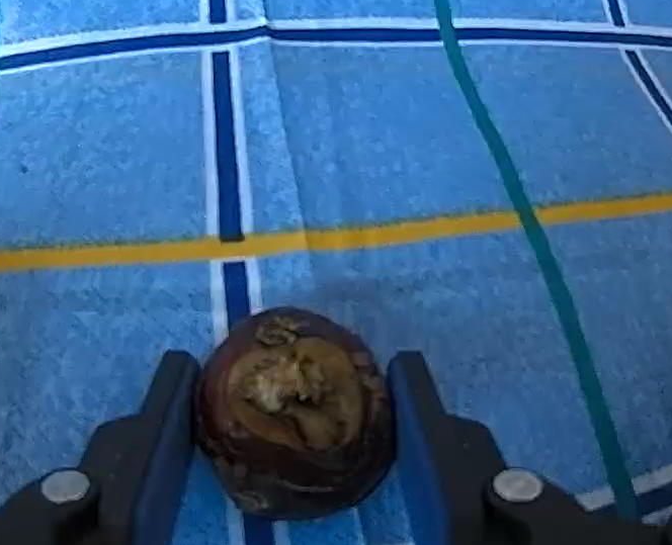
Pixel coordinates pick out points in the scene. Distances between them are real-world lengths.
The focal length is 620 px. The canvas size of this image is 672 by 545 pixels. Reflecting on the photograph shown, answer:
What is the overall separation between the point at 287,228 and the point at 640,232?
99 millimetres

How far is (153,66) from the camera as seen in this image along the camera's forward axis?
0.177 meters

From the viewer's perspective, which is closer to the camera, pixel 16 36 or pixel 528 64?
pixel 16 36

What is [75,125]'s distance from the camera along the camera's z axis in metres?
0.163

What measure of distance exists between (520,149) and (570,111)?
3.0 cm

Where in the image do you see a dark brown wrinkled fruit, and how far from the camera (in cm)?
(296,428), 10.3 cm

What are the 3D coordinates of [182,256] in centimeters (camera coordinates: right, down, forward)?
(-3.6, -0.4, 14.3)

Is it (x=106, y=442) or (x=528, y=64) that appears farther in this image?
(x=528, y=64)

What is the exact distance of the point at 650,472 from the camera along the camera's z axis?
0.403ft

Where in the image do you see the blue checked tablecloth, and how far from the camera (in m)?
(311, 129), 0.171 m

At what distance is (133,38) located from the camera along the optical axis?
17.9 centimetres

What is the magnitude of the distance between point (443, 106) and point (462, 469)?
124mm

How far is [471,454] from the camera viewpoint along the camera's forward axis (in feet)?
0.296

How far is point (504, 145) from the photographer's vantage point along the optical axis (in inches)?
6.88

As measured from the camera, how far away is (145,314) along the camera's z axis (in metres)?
0.133

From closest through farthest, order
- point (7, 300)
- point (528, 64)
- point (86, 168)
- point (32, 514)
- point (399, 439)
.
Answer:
point (32, 514), point (399, 439), point (7, 300), point (86, 168), point (528, 64)

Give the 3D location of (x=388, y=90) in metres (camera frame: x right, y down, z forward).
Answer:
(0.016, -0.055, 0.182)

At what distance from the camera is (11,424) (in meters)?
0.115

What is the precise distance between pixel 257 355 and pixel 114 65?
0.381 feet
